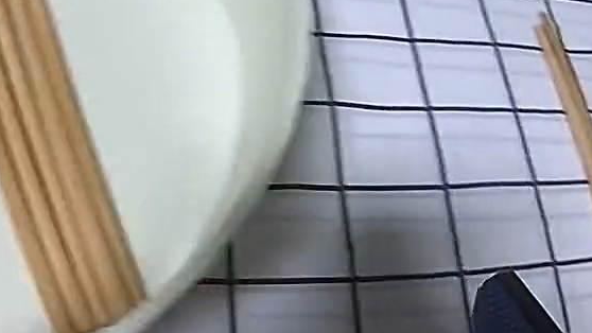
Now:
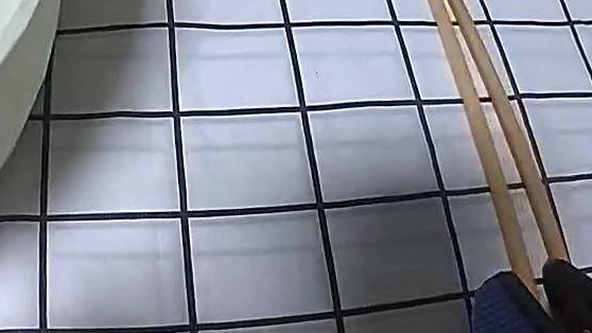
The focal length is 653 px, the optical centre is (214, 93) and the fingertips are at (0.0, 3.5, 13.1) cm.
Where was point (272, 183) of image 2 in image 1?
[422, 254]
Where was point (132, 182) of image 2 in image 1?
[308, 250]
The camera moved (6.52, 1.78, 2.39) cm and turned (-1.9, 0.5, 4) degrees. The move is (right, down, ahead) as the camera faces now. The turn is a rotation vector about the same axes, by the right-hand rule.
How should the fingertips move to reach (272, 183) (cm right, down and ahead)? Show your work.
Same point in image 1: (422, 254)
Lens distortion: too large to triangulate
Depth ~ 22.6 cm
Right of the camera = (x - centre x) * depth / focal length = (272 - 214) * 22.6 / 653 = 2.0 cm
Down from the camera = (y - centre y) * depth / focal length = (183 - 93) * 22.6 / 653 = 3.1 cm
Offset = (right, down, depth) - fingertips = (2.0, 3.1, 22.6) - (0.0, 3.5, 13.1) = (2.0, -0.4, 9.5) cm
If I closed now, would that point be between the fingertips? no
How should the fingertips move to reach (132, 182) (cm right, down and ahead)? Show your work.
Same point in image 1: (308, 250)
Lens distortion: small
Without the rotation = (308, 250) rotated by (1.9, -0.5, -4) degrees = (311, 220)
Shift in x = 311 - 132 = 179 px
Pixels from centre = 311 - 214 = 97 px
Depth = (focal length * move right - pixels from centre * move ahead) / shift = (653 * 6.52 - 97 * 2.39) / 179 = (4257.56 - 231.83) / 179 = 4025.73 / 179 = 22.5 cm
Right of the camera = (x - centre x) * depth / focal length = (132 - 214) * 22.5 / 653 = -2.8 cm
Down from the camera = (y - centre y) * depth / focal length = (182 - 93) * 22.5 / 653 = 3.1 cm
Offset = (right, down, depth) - fingertips = (-2.8, 3.1, 22.5) - (0.0, 3.5, 13.1) = (-2.8, -0.4, 9.4) cm
If I closed now, would that point be between the fingertips? no
